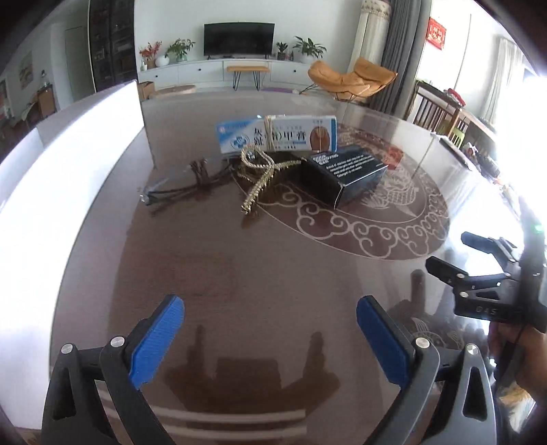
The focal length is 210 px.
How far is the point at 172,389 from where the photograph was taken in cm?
10.5

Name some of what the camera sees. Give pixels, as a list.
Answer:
- white-walled sorting box (68, 154)

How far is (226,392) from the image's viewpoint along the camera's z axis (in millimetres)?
109

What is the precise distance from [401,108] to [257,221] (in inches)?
112.70

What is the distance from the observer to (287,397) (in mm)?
110

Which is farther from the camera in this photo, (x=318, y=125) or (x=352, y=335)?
(x=318, y=125)

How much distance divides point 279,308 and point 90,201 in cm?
24.0

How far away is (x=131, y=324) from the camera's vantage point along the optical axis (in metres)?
0.127

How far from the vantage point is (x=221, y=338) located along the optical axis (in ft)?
0.434

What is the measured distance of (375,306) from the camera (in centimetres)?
9.9

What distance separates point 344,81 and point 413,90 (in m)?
1.187

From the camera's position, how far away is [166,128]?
1.030 feet

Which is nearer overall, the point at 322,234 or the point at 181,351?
the point at 181,351

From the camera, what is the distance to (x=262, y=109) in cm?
36.5

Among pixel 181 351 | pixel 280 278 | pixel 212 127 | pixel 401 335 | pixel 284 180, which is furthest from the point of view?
pixel 212 127

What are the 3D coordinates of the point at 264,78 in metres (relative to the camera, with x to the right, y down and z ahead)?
(-0.035, -2.007, 2.103)

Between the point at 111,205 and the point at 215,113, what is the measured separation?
27.1 centimetres

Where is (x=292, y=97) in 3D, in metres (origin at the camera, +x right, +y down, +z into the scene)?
(0.065, -0.358, 0.447)
